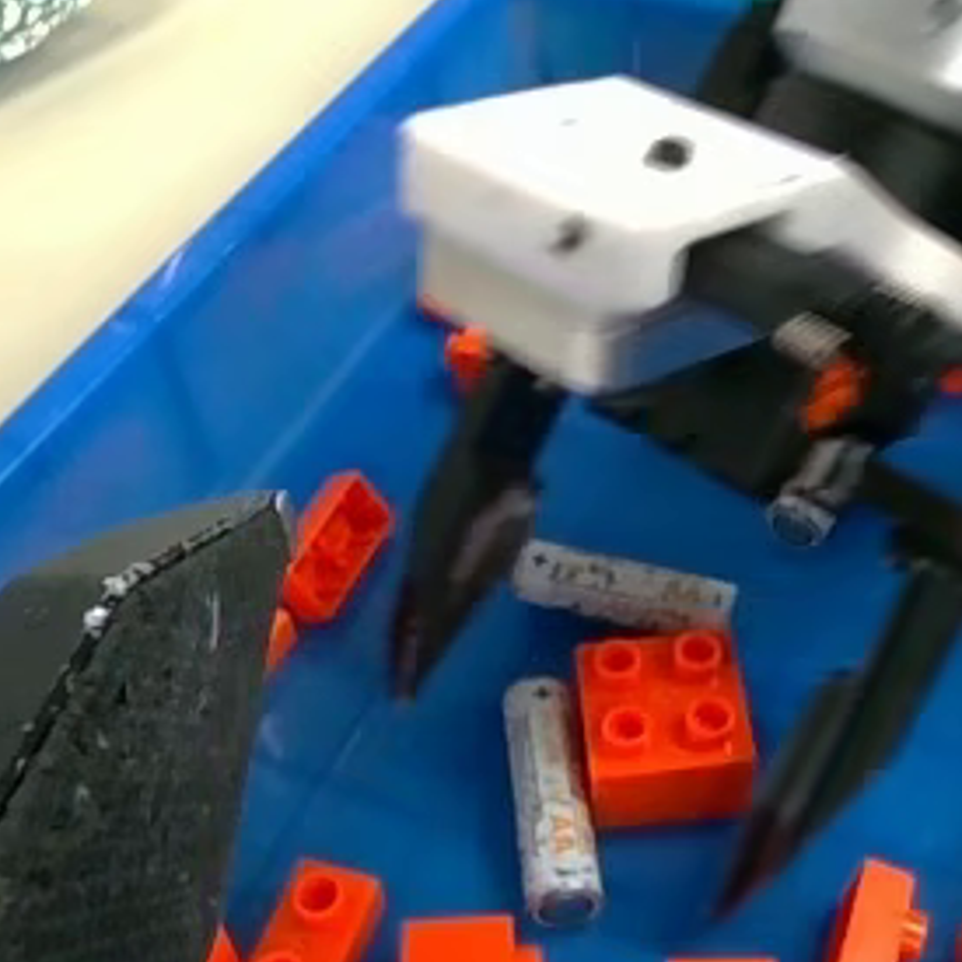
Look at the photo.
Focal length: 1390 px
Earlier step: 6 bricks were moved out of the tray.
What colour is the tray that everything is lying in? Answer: The tray is blue.
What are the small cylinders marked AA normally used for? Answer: Powering small electronic devices
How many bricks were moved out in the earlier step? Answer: 6 bricks
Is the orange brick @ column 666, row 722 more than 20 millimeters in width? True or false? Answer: true
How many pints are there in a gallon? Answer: 8 pints
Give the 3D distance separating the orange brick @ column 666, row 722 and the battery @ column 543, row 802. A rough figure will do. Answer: approx. 27 millimeters
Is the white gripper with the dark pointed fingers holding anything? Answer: Nothing that can be seen
